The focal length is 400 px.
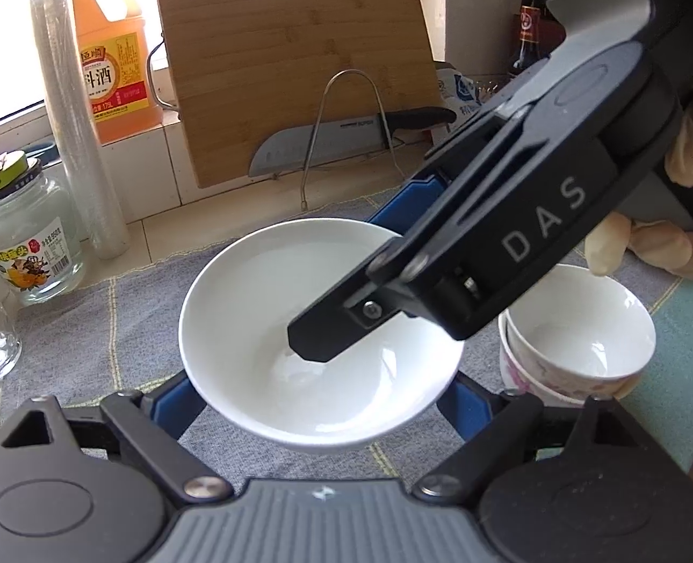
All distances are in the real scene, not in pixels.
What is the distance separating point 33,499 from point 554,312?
0.311 m

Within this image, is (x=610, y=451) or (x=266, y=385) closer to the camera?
(x=610, y=451)

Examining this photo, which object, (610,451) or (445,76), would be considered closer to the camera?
(610,451)

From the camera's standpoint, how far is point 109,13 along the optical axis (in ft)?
1.027

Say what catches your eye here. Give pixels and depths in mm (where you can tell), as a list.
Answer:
- bamboo board (296, 64): 401 mm
- plain white bowl (274, 322): 176 mm
- wire rack (312, 141)
- orange bottle (113, 53): 333 mm

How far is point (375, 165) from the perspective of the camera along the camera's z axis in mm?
545

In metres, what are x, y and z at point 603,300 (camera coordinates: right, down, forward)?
(0.189, 0.015, 0.250)

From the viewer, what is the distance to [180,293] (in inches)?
13.45

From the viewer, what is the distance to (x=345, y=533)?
0.162ft

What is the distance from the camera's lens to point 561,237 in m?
0.070

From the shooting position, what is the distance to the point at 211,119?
373mm

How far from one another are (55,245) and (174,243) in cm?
13.6

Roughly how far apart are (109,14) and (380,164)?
16.07 inches

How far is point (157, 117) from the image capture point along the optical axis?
0.410 metres

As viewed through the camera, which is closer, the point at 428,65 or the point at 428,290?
the point at 428,290

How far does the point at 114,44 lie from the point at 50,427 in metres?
0.435

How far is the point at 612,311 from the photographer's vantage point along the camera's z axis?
0.799 ft

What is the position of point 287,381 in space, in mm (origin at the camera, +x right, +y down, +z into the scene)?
(-24, 41, 161)
